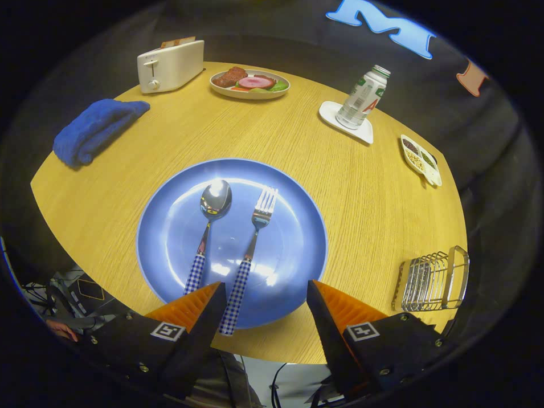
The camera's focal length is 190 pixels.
Operator: Which sits further from the lens, the small divided dish at x=420, y=160 or the big blue plate at x=294, y=238?
A. the big blue plate
B. the small divided dish
Robot: B. the small divided dish
Operator: Is the spoon at x=214, y=200 less than 50 cm from the camera?
A. Yes
B. No
Robot: A. Yes
Operator: Let me know the depth of the white coaster at x=330, y=113.
A. 37.6 cm
B. 132.4 cm
C. 70.5 cm
D. 20.0 cm
Robot: A. 37.6 cm
Operator: What is the Euclidean distance between the big blue plate at x=294, y=238 and the fork at x=261, y=210?
A. 3.0 cm
B. 1.0 cm
C. 5.1 cm
D. 1.8 cm
Robot: C. 5.1 cm
Operator: The fork at x=261, y=210 or pixel x=391, y=216: which one is farther away from the camera?
A. pixel x=391, y=216
B. the fork at x=261, y=210
Robot: A. pixel x=391, y=216
